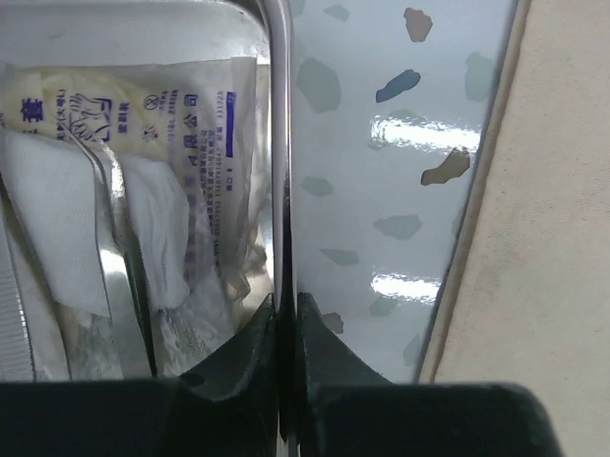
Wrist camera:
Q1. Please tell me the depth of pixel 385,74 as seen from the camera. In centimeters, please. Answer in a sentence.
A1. Pixel 385,74 has a depth from the camera of 12.9 cm.

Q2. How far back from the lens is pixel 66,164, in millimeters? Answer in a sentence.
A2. Seen from the camera, pixel 66,164 lies at a depth of 118 mm.

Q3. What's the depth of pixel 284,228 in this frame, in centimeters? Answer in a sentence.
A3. The estimated depth of pixel 284,228 from the camera is 12.9 cm.

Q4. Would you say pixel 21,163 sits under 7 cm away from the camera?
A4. No.

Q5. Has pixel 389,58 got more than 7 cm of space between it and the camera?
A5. Yes.

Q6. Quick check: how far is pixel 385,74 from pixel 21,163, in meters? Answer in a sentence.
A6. The straight-line distance between pixel 385,74 and pixel 21,163 is 0.119 m.

